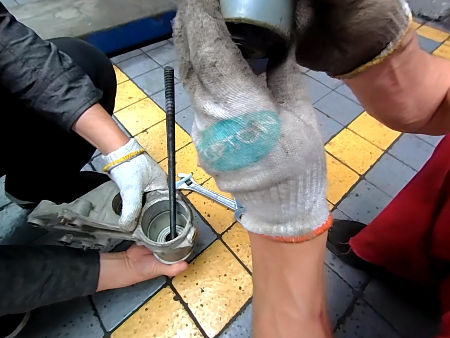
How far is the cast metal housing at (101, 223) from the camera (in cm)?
34.7
